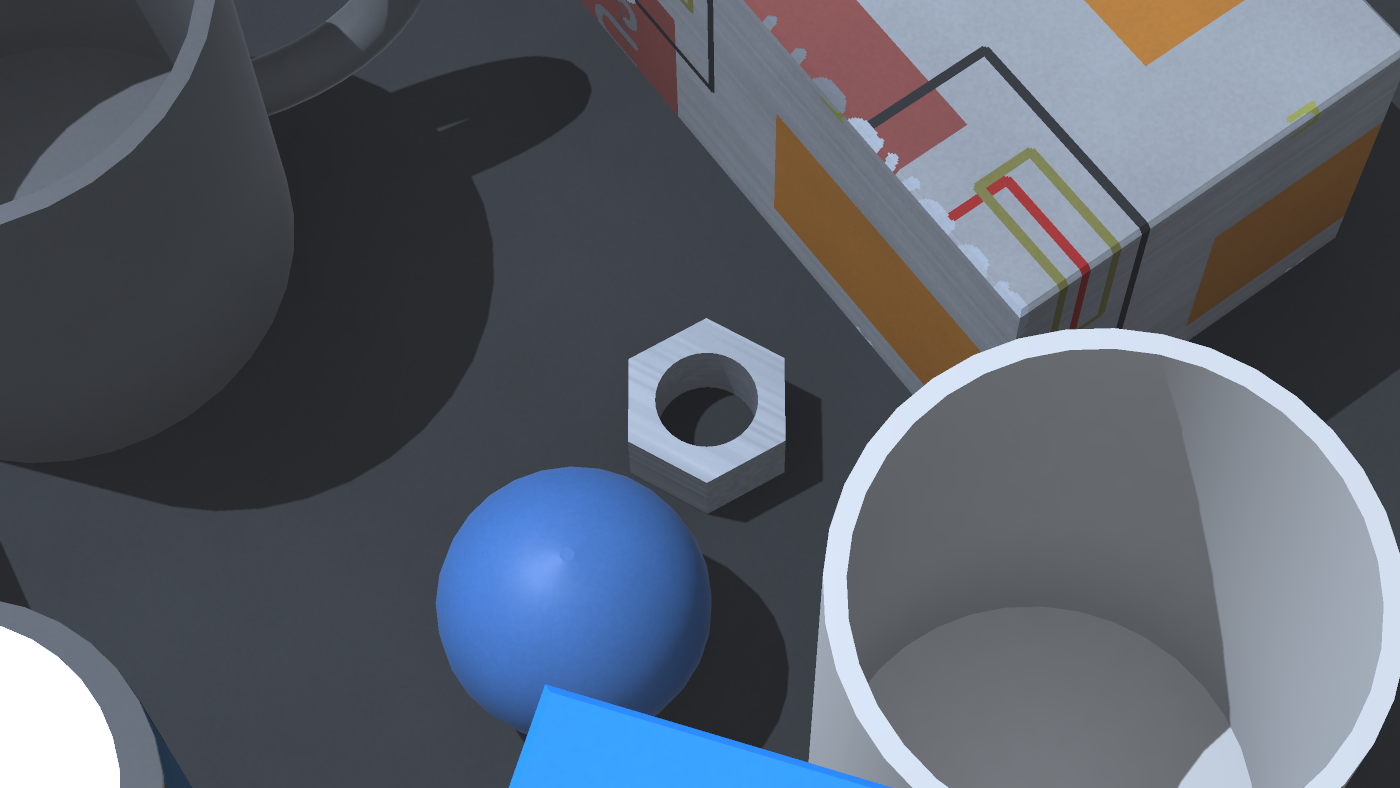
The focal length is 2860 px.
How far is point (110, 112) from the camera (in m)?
0.502
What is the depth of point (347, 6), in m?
0.483
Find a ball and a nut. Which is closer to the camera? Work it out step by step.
Ball: pixel (573, 595), depth ≈ 42.3 cm
Nut: pixel (701, 367), depth ≈ 47.6 cm
Depths: 42.3 < 47.6
Closer: ball
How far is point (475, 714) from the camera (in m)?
0.460
